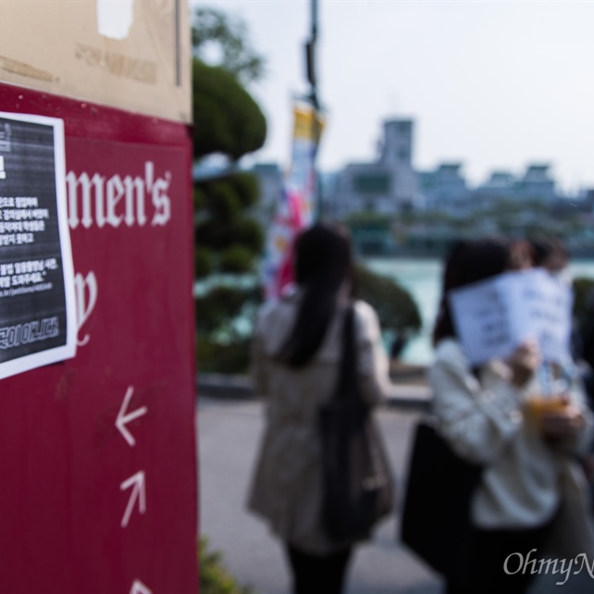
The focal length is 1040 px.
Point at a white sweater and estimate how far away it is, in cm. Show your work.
Pixel: (500, 440)
Endpoints: (444, 340), (546, 520)
Size in pixels = √((546 − 444)² + (520 − 340)²) = 207 px
Real size ≈ 56.4 cm
Depth = focal length × real size ÷ size in pixels = 1040 × 56.4 ÷ 207 = 283.4 cm
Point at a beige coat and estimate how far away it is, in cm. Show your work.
Pixel: (299, 417)
Endpoints: (284, 539), (338, 308)
Size in pixels = √((338 − 284)² + (539 − 308)²) = 237 px
Real size ≈ 70.0 cm
Depth = focal length × real size ÷ size in pixels = 1040 × 70.0 ÷ 237 = 307.2 cm
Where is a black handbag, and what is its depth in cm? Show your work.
Pixel: (352, 455)
Endpoints: (346, 311), (357, 538)
Size in pixels = √((357 − 346)² + (538 − 311)²) = 227 px
Real size ≈ 65.9 cm
Depth = focal length × real size ÷ size in pixels = 1040 × 65.9 ÷ 227 = 301.9 cm
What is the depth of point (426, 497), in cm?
296.3
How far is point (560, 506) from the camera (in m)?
2.897
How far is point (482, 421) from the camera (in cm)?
280.5
